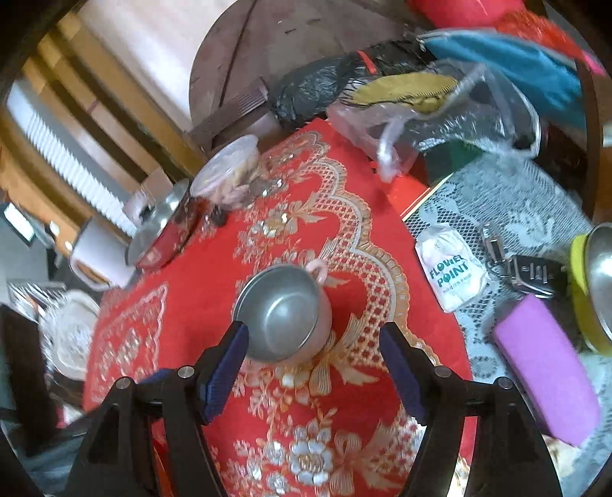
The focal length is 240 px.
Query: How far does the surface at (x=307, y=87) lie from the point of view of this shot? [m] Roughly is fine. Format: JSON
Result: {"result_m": 0.53}
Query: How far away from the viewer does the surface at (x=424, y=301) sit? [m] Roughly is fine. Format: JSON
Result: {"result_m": 0.20}
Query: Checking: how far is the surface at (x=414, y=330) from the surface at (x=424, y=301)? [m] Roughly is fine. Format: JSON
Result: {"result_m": 0.03}
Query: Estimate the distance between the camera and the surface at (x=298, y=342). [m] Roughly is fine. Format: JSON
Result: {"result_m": 0.24}
